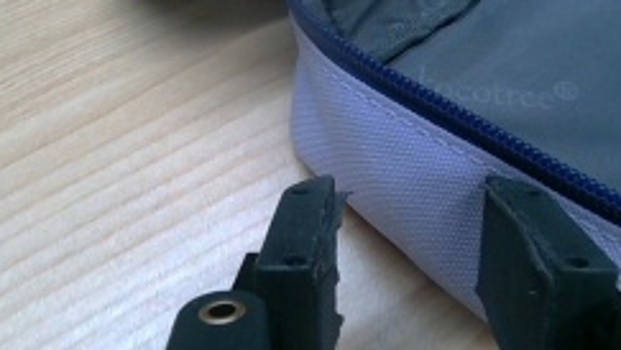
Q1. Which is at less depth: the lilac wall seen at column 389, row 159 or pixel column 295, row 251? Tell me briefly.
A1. Pixel column 295, row 251, it seems.

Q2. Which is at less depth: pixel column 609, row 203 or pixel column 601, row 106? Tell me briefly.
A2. Pixel column 609, row 203, it seems.

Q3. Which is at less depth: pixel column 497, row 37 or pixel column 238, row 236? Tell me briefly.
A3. Pixel column 238, row 236, it seems.

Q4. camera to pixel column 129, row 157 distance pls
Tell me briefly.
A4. Depth: 6.1 inches.

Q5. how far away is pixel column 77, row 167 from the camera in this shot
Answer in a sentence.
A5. That's 6.1 inches.

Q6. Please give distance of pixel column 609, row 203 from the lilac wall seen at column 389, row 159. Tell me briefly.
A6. Just about 1.5 inches.

